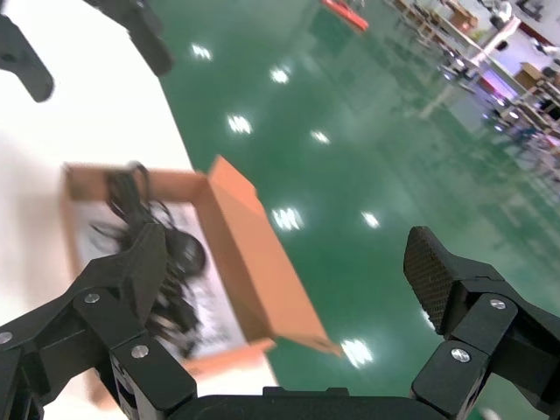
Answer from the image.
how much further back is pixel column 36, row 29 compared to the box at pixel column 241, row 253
Just about 4.7 inches.
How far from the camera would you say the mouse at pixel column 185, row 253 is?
About 17.8 inches.
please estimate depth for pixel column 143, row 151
21.8 inches or so.
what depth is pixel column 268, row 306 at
It's roughly 17.9 inches from the lens.
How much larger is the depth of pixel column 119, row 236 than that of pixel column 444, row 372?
14.2 inches more distance.
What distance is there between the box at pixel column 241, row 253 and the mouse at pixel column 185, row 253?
Roughly 2.8 inches in a straight line.
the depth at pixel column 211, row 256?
About 19.9 inches.
